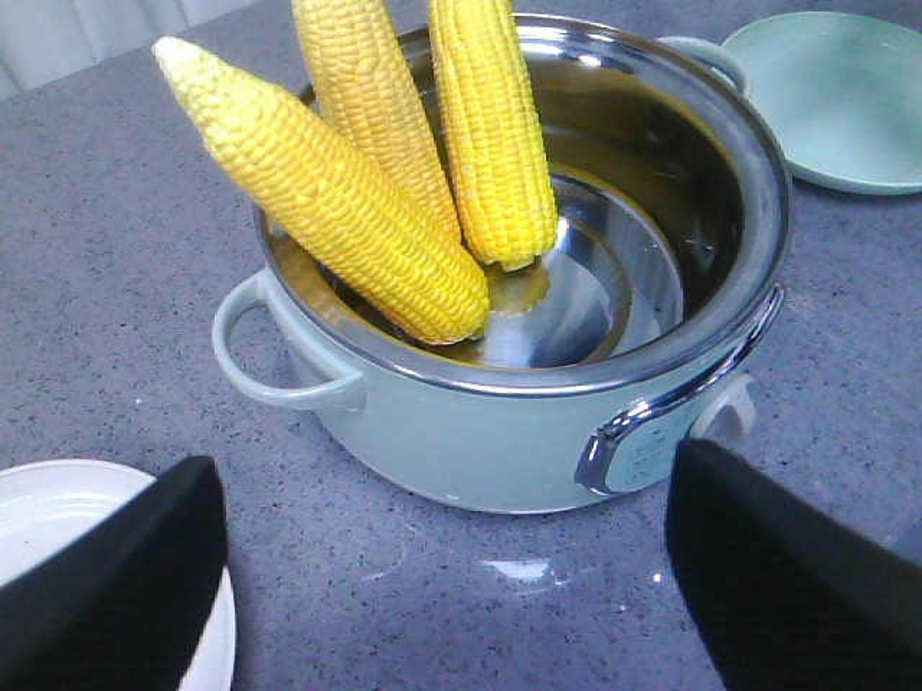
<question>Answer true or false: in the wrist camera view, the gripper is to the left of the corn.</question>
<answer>false</answer>
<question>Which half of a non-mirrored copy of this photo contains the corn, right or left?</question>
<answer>left</answer>
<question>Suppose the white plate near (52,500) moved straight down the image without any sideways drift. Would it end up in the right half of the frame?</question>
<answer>no</answer>
